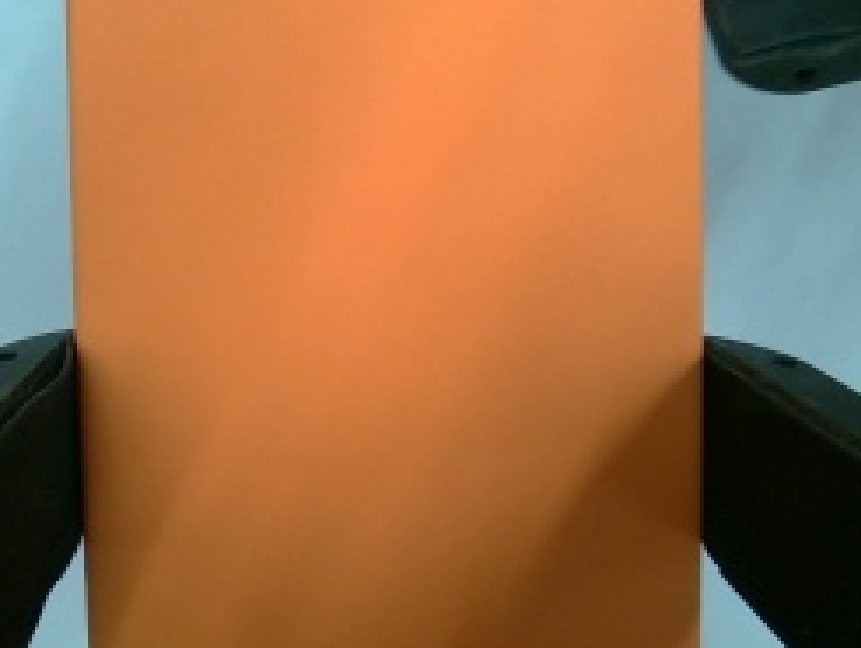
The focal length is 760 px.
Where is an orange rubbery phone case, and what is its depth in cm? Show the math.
Pixel: (390, 134)
Endpoints: (85, 378), (698, 378)
Apparent span = 698 - 85 = 613 px
True span: about 6.8 cm
Depth = focal length * true span / apparent span = 760 * 6.8 / 613 = 8.4 cm
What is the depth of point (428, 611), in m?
0.085
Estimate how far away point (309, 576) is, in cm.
8.5
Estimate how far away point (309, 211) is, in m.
0.082
